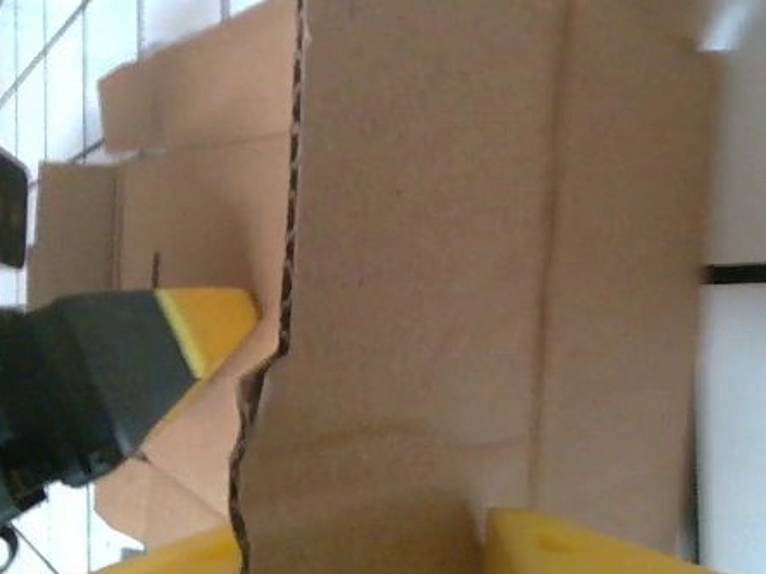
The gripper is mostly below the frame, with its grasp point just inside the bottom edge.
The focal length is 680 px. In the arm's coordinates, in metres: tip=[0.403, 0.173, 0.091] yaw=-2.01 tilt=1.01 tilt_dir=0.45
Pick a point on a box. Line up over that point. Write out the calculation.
Box: pixel (440, 150)
Where the gripper would land: (612, 494)
Gap right in the image ≈ 0.017 m, after correcting for the viewing angle (in raw pixels, the point is left of the landing spot)
Gap up in the image ≈ 0.051 m
Image right, in the arm's axes = (cos(yaw), sin(yaw)) = (cos(-2.01), sin(-2.01)) = (-0.425, -0.905)
Image up, in the arm's axes = (-sin(yaw), cos(yaw)) = (0.905, -0.425)
Move = gap right · image right + gap up · image up = 0.017 · (-0.425, -0.905) + 0.051 · (0.905, -0.425) = (0.039, -0.037) m
Goal = tip + move = (0.403, 0.173) + (0.039, -0.037) = (0.442, 0.136) m
Length of the move = √(0.039² + (-0.037)²) = 0.054 m
Lined up before the move (within 0.02 m)? 0.054 ≥ 0.02, so no
